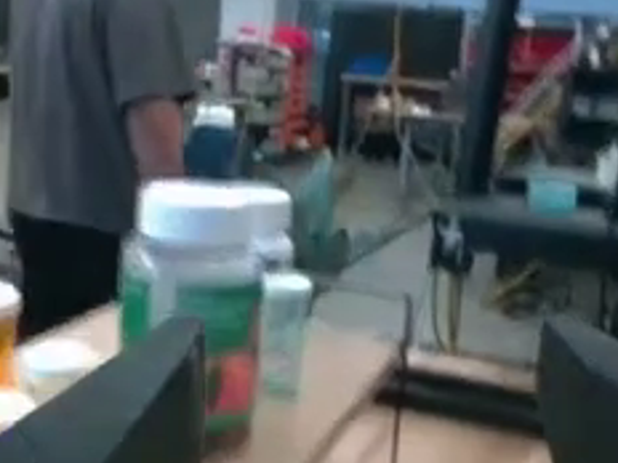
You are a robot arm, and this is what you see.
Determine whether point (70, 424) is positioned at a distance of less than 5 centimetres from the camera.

No

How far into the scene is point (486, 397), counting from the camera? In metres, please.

0.710

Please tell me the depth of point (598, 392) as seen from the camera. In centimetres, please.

8.9

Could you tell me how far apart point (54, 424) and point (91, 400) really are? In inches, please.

0.2

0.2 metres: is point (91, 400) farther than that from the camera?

No

